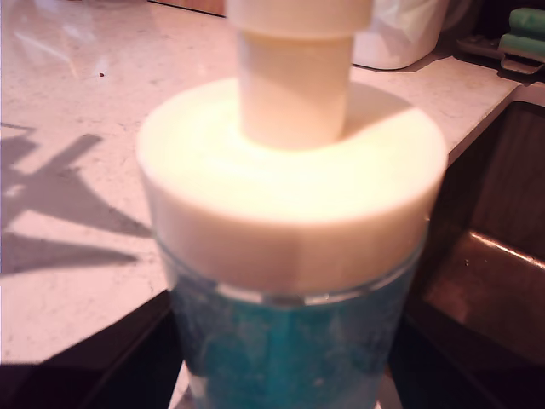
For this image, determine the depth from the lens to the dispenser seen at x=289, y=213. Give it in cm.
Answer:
5.9 centimeters.
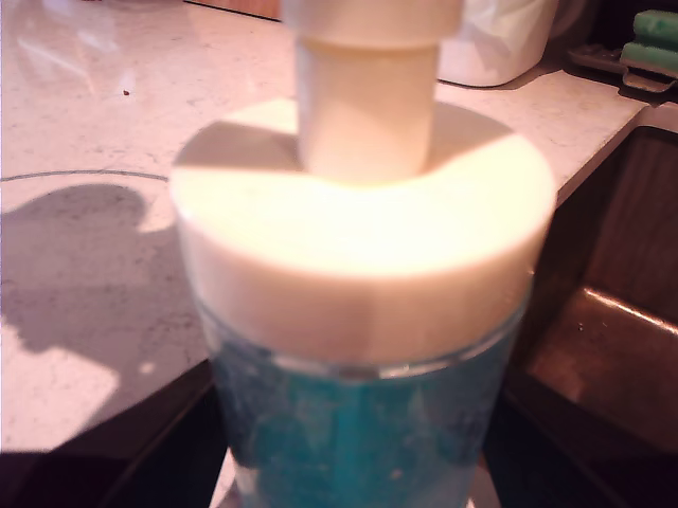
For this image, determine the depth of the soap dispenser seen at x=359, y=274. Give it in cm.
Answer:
5.8 centimeters.
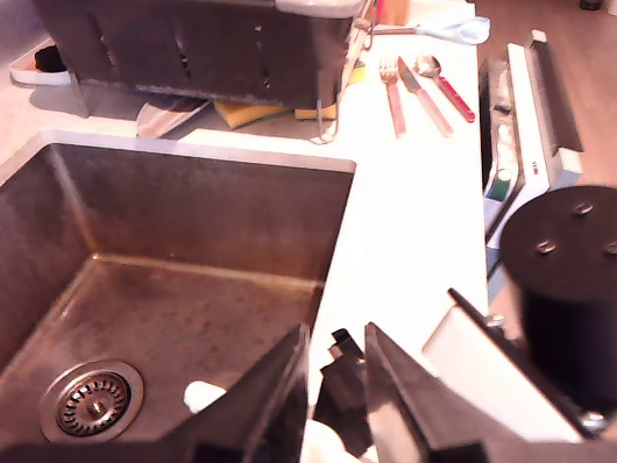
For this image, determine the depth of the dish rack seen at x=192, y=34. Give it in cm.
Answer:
54.4 centimeters.
